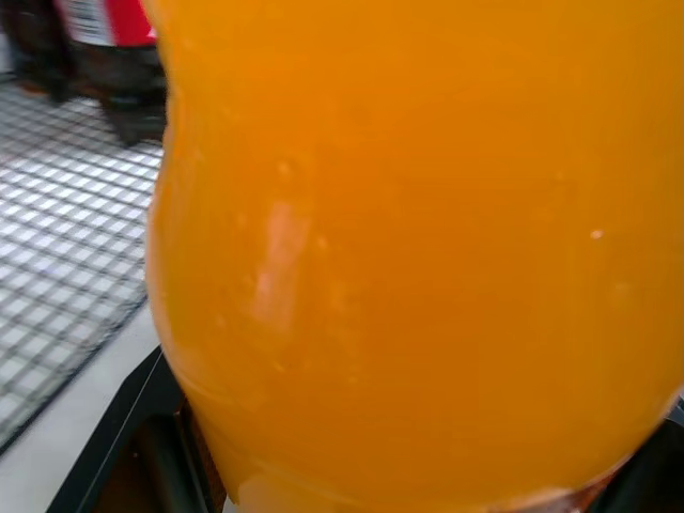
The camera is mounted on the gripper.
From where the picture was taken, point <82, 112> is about 0.318m away.
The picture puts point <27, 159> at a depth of 0.273m.
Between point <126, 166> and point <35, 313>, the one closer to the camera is point <35, 313>.
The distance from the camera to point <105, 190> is 0.253m.
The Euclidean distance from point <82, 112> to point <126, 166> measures 0.090m.
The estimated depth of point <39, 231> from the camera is 0.226m.
